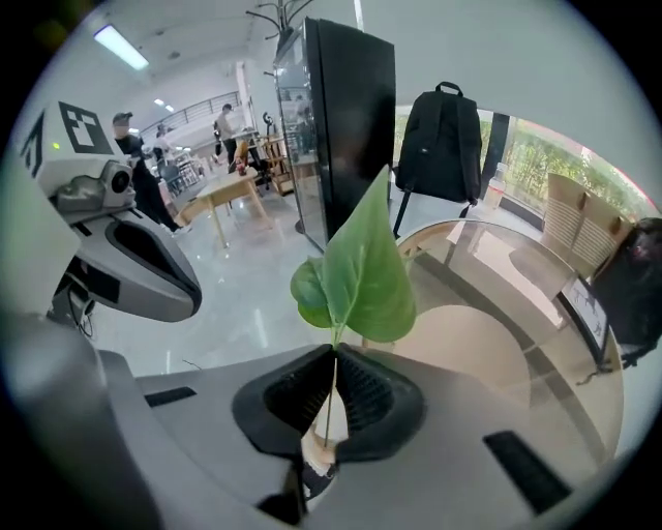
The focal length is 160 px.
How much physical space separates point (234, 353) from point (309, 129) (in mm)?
990

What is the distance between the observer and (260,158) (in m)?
2.359

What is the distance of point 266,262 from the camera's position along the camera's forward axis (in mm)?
1032

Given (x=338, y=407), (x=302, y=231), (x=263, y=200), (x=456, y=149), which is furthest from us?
(x=263, y=200)

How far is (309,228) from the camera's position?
3.252 feet

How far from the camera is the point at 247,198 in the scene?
2.301 metres

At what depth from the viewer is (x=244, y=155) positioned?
1705 mm

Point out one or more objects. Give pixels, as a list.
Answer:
- tall dark glass cabinet (357, 114)
- green leafy sprig (357, 271)
- black backpack (443, 135)

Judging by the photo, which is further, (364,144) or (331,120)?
(364,144)

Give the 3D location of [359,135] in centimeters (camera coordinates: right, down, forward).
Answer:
(10.9, -55.5, 54.2)

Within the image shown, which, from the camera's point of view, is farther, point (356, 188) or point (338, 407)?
point (356, 188)

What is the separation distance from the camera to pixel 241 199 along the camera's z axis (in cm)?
231.8

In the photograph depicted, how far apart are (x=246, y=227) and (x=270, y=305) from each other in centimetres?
110.9

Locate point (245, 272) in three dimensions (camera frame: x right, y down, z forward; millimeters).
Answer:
(-585, 35, 974)

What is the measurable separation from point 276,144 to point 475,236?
2685 mm

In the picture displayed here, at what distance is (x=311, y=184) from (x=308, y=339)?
2.289ft

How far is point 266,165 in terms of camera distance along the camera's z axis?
238.0 cm

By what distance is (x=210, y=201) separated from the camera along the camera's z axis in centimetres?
98.1
